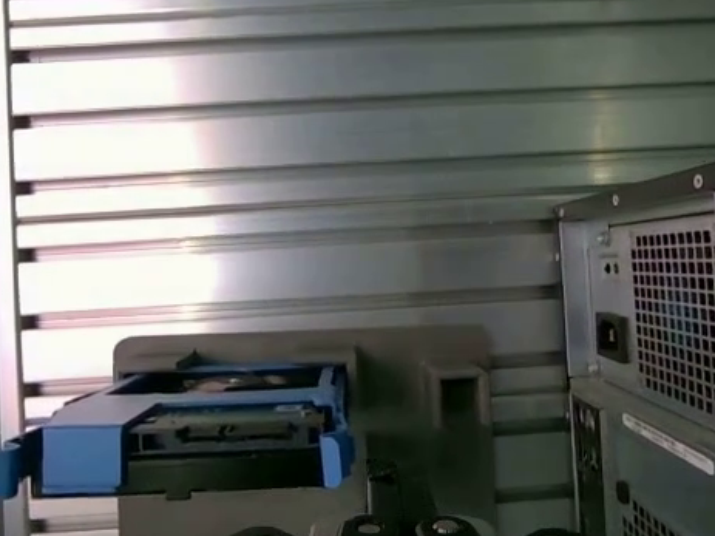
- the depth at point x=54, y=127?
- Approximately 14.2 in
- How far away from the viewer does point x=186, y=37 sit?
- Approximately 14.2 in
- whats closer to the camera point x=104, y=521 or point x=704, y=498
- Point x=704, y=498
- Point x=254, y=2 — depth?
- Approximately 14.2 in
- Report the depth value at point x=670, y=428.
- Approximately 9.9 in
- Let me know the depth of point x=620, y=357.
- Approximately 12.5 in
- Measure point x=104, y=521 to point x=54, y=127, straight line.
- Approximately 9.2 in
